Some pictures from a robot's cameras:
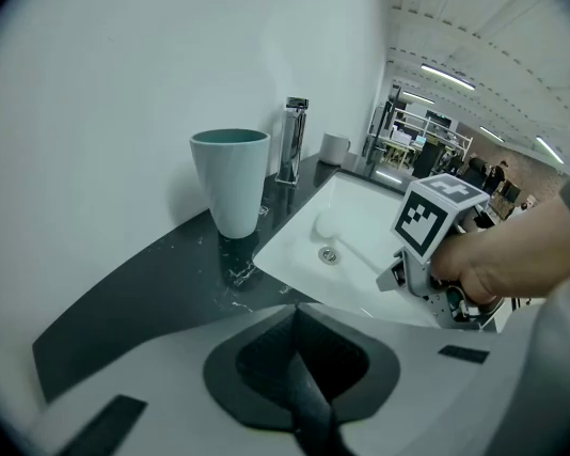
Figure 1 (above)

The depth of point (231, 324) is 77 millimetres.
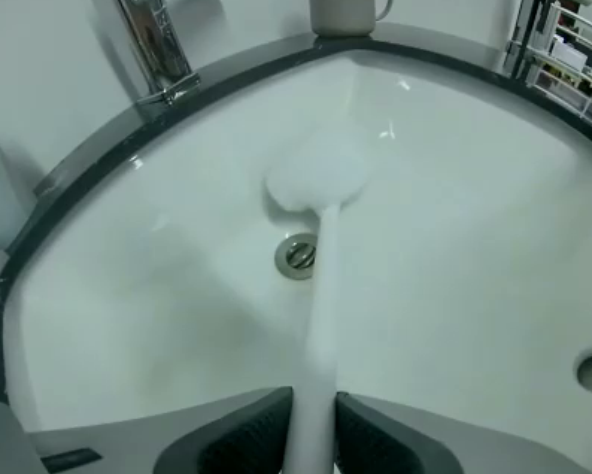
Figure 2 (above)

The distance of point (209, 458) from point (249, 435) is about 21 millimetres.
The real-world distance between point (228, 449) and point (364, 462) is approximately 52 millimetres.
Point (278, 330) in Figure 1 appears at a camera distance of 84 millimetres.
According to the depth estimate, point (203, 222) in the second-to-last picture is 265 millimetres from the camera.
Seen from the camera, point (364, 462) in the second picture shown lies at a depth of 57 millimetres.
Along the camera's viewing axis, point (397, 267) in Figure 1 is 182 millimetres out.
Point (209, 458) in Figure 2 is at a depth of 43 millimetres.
